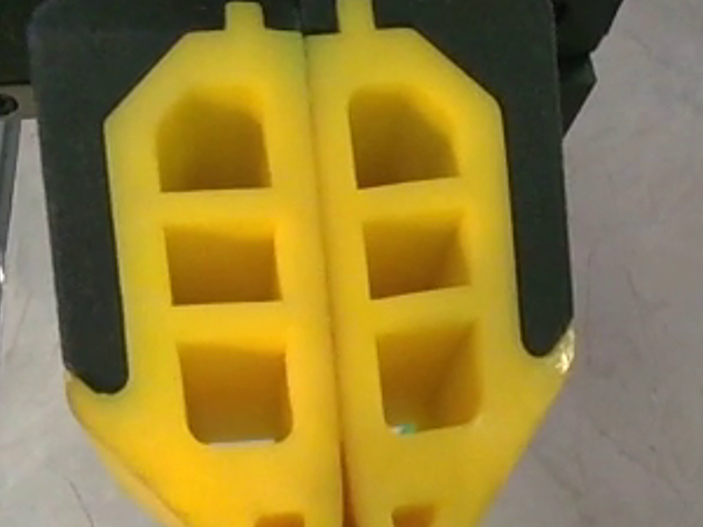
Tell me the distance between the point at 692,350 and the point at 193,40.
Options: 0.130m | 0.084m | 0.313m | 0.202m
-> 0.313m
Distance of the point at 305,235 from camera < 0.05m?
Options: Yes | No
-> No
Quick one: depth of the point at 692,350?
Options: 0.360m | 0.715m | 0.181m | 0.091m
-> 0.360m
distance from camera to the point at 207,197?
Options: 0.171m | 0.087m
-> 0.087m
Please estimate how far the point at 8,453 lies from the point at 172,209.
Options: 0.245m | 1.066m | 0.511m
-> 0.245m
Find the distance between the point at 174,153 and the camera.
Options: 0.052m | 0.090m
-> 0.090m
Which of the two, the point at 8,453 or the point at 193,40, is further from the camera?
Options: the point at 193,40 | the point at 8,453
-> the point at 8,453
Estimate the distance from the camera to the point at 172,209.
Options: 0.086m | 0.021m | 0.043m
-> 0.086m
